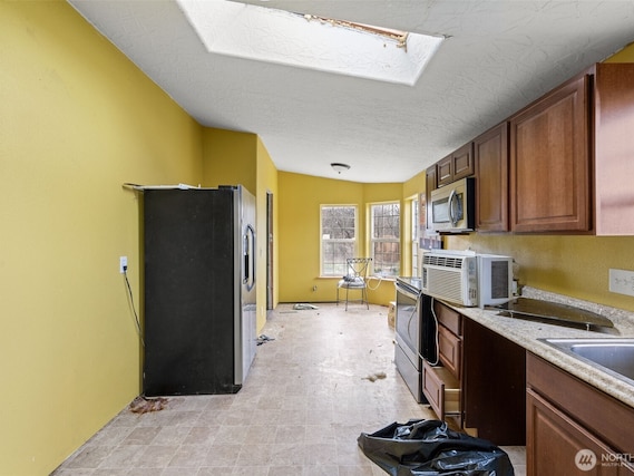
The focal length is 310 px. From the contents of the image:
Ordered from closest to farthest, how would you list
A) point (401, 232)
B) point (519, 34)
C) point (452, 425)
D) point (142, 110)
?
point (519, 34), point (452, 425), point (142, 110), point (401, 232)

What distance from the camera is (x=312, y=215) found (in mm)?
6111

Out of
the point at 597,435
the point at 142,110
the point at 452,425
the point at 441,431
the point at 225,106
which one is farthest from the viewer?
the point at 225,106

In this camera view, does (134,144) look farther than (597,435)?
Yes

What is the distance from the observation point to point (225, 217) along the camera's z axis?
2586 millimetres

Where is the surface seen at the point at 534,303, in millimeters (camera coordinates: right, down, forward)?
(1333, 404, 1908)

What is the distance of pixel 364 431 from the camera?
206 centimetres

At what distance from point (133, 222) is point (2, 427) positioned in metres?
1.42

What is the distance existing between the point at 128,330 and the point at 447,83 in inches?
113

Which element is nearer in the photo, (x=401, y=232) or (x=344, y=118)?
(x=344, y=118)

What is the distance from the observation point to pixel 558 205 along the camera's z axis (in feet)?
4.92

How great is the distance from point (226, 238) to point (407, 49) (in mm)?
1909

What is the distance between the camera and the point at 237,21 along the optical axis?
2.14m

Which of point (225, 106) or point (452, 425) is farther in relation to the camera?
point (225, 106)

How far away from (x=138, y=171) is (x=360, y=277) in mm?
4307

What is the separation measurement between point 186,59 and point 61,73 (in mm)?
818

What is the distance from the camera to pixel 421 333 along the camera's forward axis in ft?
7.85

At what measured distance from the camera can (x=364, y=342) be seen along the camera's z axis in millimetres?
3797

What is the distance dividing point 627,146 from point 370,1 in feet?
4.22

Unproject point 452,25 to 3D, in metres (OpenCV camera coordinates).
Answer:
(0.65, -1.01, 1.49)

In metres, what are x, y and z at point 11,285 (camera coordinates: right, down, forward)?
(-1.42, 0.22, 1.48)

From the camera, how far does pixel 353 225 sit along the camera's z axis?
6163 millimetres

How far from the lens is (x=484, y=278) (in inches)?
76.0
